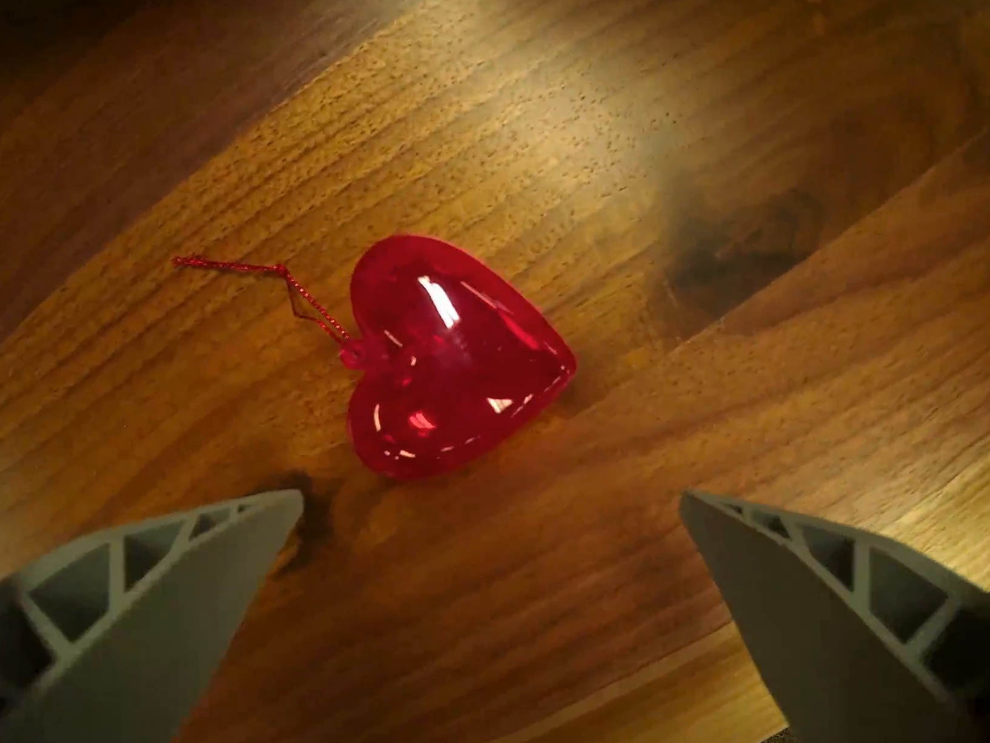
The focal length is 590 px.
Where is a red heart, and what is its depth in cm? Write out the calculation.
Pixel: (460, 361)
Opposite edges: (352, 273), (499, 441)
Apparent span = √((499 − 352)² + (441 − 273)²) = 223 px
Real span ≈ 6.3 cm
Depth = focal length × real span / apparent span = 590 × 6.3 / 223 = 16.7 cm
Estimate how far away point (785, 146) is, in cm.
16.3
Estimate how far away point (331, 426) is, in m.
0.176
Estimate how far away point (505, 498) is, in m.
0.175
